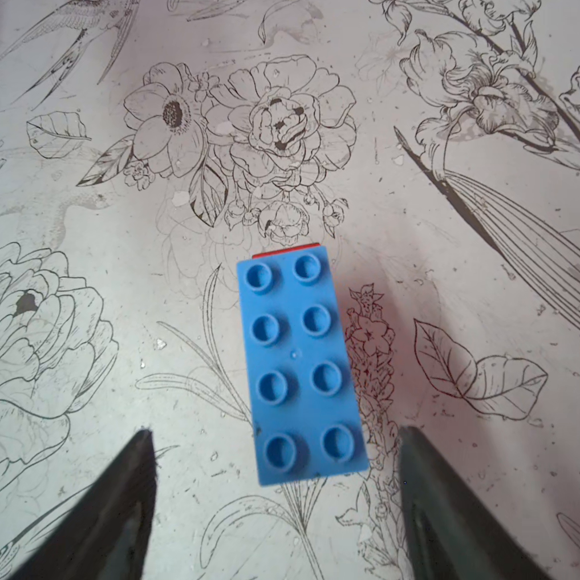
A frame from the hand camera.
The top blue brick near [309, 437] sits 19 millimetres from the gripper's fingertips.
